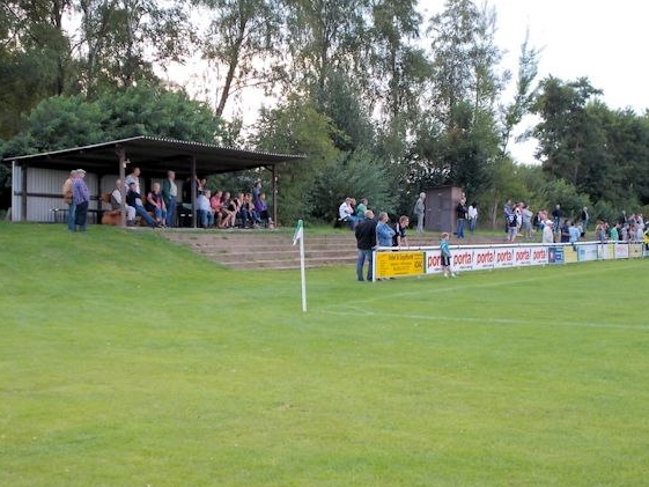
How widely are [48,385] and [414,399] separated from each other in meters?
3.60

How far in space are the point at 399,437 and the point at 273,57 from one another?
39887mm

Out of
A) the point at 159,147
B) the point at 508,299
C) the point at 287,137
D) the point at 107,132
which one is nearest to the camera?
the point at 508,299

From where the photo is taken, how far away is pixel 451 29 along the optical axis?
58.4m

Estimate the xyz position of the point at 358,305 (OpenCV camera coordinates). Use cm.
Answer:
(67, 124, 1538)

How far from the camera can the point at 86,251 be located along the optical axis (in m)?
21.0

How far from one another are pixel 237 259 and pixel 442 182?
96.3 ft

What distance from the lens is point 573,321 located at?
12915mm

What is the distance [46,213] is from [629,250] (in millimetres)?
28768

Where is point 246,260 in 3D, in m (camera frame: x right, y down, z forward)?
(-2.46, 0.55, 24.53)

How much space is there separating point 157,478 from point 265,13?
3990 cm

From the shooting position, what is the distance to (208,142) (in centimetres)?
3480

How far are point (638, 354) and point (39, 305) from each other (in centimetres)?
1072

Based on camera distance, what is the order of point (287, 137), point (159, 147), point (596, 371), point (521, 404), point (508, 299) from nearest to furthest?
point (521, 404), point (596, 371), point (508, 299), point (159, 147), point (287, 137)

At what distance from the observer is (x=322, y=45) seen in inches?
1944

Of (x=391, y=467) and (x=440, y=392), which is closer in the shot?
(x=391, y=467)

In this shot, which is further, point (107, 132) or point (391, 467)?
point (107, 132)

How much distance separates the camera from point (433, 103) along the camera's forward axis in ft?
189

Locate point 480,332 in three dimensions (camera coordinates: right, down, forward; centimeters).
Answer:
(233, 133, 1154)

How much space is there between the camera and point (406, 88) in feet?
181

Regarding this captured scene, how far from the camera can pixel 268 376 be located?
821 cm

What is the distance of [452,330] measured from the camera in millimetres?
11816

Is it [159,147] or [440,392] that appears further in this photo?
[159,147]
